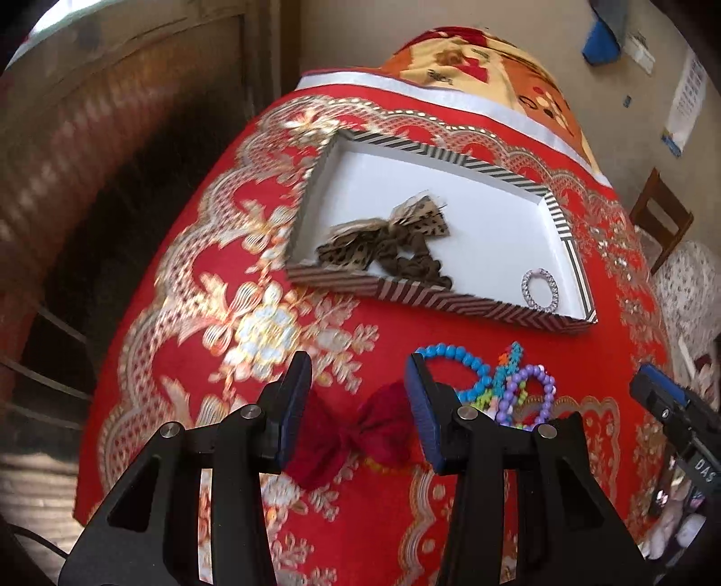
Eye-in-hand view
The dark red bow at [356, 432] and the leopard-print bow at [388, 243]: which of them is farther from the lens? The leopard-print bow.
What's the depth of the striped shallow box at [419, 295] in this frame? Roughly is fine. Around 22 centimetres.
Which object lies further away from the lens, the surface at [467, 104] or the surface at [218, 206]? The surface at [467, 104].
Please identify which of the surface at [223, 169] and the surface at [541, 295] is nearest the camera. The surface at [541, 295].
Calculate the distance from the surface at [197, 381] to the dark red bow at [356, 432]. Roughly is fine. Around 13 centimetres.
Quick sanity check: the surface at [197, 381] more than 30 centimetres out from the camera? No.
